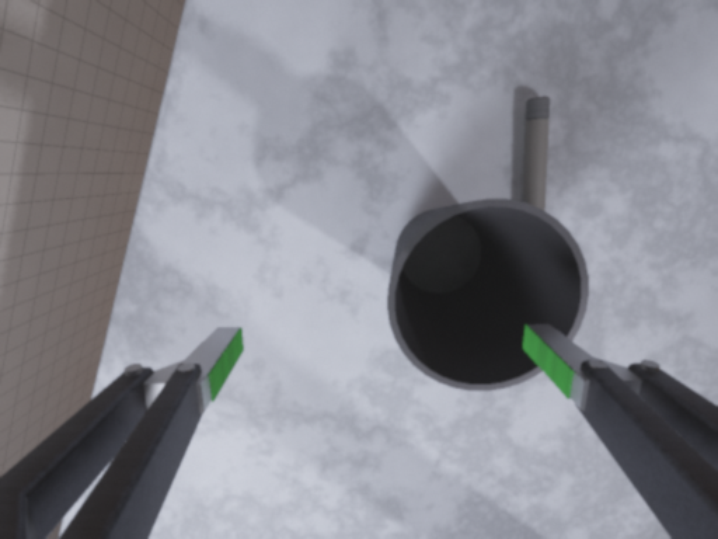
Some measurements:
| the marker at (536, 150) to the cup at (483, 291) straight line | 8 centimeters. |
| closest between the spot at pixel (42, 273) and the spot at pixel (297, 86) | The spot at pixel (297, 86). |
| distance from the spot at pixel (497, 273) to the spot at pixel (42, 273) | 77 centimeters. |
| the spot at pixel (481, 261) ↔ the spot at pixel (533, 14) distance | 14 centimeters. |
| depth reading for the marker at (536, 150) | 23 centimeters. |
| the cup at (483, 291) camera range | 23 centimeters. |
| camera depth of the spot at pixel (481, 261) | 25 centimeters. |
